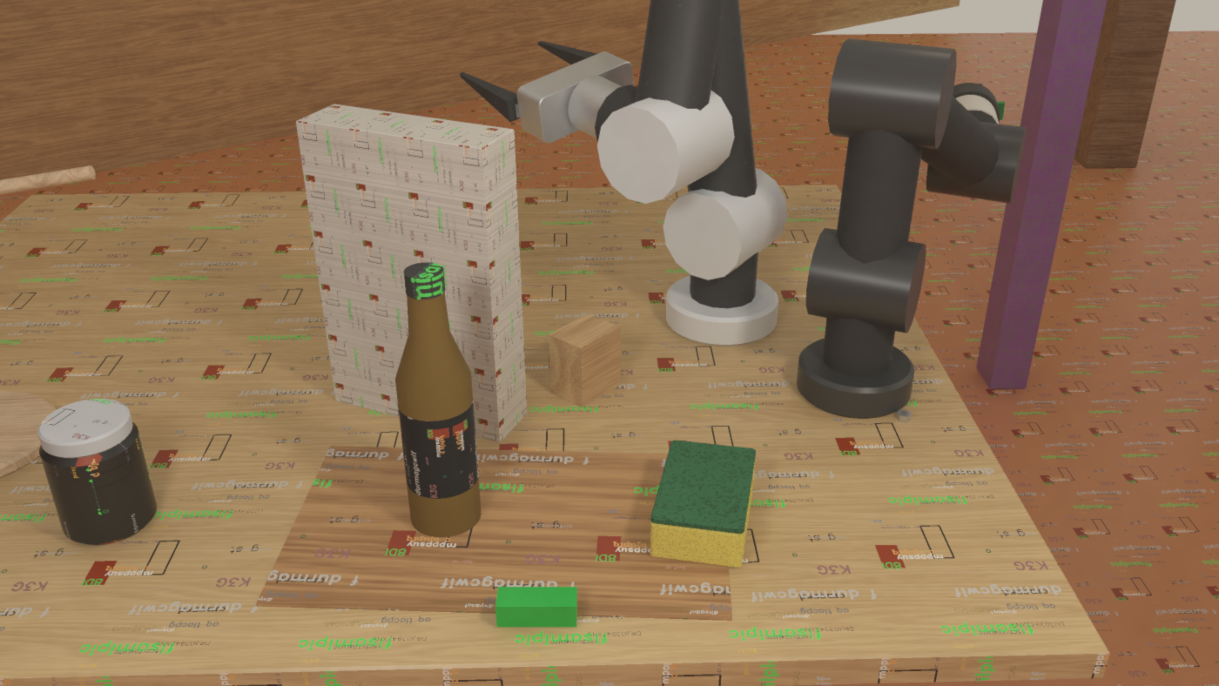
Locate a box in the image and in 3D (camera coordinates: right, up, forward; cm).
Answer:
(403, 218), at (-18.1, 10.9, 97.4)

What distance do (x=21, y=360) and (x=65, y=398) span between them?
0.111 metres

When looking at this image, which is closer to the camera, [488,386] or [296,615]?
[296,615]

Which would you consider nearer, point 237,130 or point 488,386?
point 488,386

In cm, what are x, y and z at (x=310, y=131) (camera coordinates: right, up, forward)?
(-26.3, 18.6, 97.3)

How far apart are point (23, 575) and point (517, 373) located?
445 millimetres

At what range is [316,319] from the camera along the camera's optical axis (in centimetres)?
127.1

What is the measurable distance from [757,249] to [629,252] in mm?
277

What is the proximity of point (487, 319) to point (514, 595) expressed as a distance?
26.5 centimetres

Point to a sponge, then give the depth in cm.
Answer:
(703, 503), 89.5 cm

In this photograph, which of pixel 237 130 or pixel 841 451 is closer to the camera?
pixel 841 451

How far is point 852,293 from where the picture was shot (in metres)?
1.035

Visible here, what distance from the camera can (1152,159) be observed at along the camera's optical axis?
3.714 m

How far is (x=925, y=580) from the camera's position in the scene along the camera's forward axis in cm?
87.6

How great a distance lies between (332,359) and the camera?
3.575 ft

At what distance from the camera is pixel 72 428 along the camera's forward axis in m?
0.883

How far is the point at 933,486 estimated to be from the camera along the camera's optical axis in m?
0.986

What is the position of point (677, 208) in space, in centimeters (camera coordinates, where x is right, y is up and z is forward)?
(7.2, 14.2, 117.1)

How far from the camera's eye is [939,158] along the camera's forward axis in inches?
44.23
